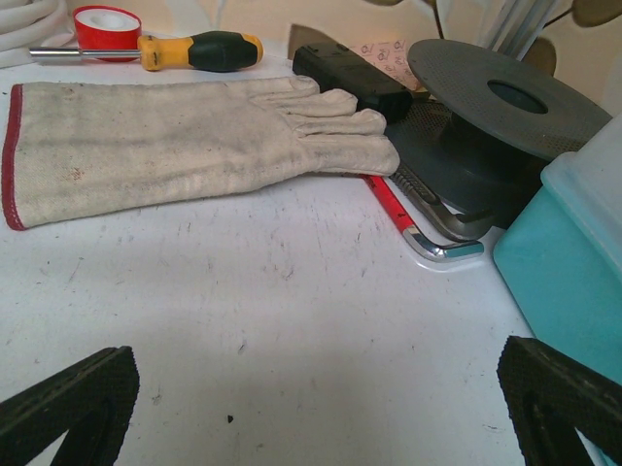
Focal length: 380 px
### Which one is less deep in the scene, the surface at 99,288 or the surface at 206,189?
the surface at 99,288

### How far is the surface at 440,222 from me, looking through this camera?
25.8 centimeters

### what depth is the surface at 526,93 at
32.7 centimeters

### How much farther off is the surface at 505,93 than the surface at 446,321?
10.8 centimeters

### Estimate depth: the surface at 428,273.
24.0 centimeters

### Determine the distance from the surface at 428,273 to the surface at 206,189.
14.6 centimeters

